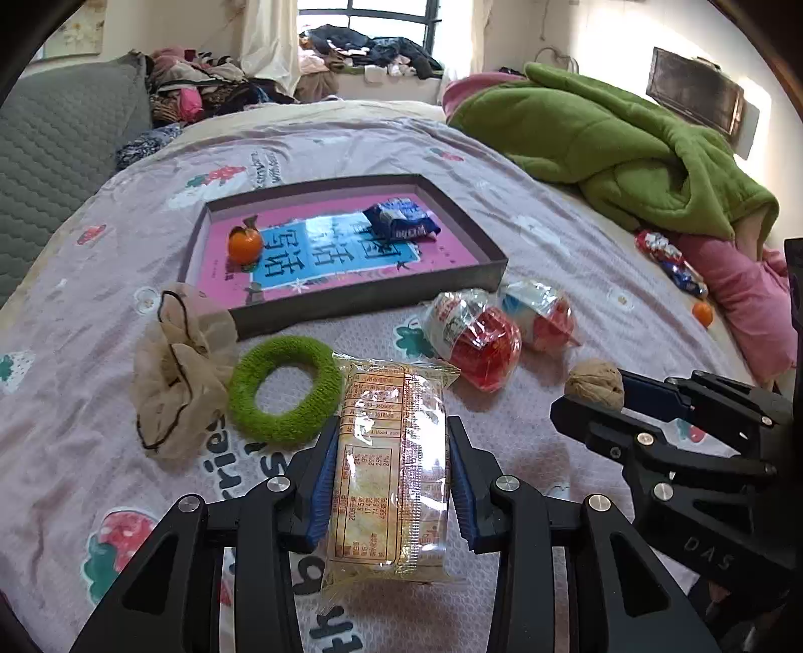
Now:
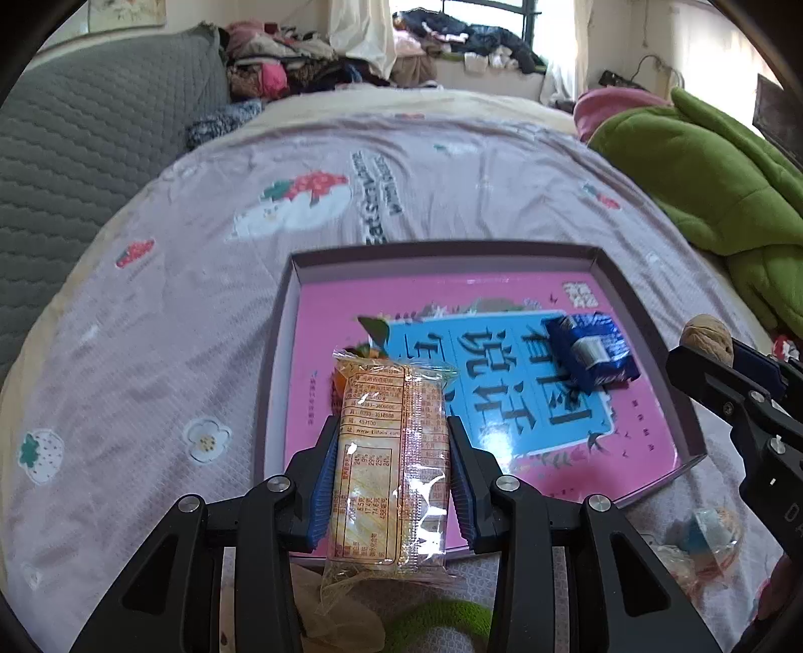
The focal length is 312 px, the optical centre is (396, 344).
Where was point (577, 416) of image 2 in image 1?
[388, 255]
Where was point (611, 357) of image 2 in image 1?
[408, 217]
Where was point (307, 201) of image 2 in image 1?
[217, 184]
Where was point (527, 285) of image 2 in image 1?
[360, 202]
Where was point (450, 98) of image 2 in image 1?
[342, 107]
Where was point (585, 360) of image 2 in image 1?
[387, 221]
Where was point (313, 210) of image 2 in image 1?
[221, 187]
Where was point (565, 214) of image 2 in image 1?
[405, 166]
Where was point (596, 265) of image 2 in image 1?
[418, 186]
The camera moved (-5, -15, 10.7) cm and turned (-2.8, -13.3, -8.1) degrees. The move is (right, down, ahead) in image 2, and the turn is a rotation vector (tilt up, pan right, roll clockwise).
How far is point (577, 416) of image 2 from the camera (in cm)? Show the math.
Match in image 1: (388, 255)
Lens distortion: too large to triangulate
Estimated depth ≈ 18.5 cm
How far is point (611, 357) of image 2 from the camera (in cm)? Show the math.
Match in image 1: (408, 217)
Lens distortion: too large to triangulate
Estimated depth ≈ 18.3 cm
